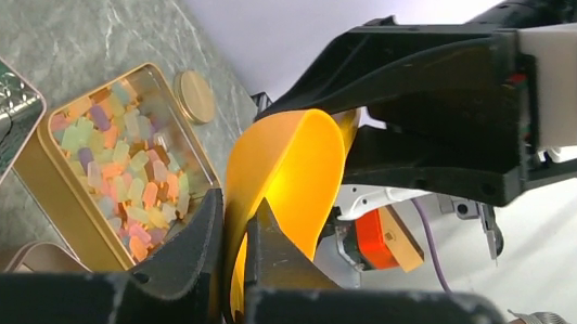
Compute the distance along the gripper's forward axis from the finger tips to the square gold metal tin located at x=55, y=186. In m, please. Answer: Around 0.116 metres to go.
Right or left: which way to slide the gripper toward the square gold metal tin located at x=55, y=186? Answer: Left, no doubt.
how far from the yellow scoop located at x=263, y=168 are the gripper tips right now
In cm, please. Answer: Distance is 2.0 centimetres.
